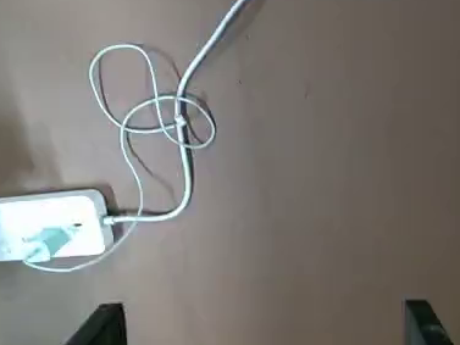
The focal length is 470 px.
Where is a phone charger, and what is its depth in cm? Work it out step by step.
Location: (48, 226)
Edges: (41, 194), (48, 260)
Size in the image = √((48 − 41)² + (260 − 194)²) = 66 px
True size ≈ 9.2 cm
Depth = focal length × true size / size in the image = 470 × 9.2 / 66 = 65.5 cm
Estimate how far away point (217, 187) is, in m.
0.640
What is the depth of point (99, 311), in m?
0.130
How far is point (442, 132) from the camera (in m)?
0.588
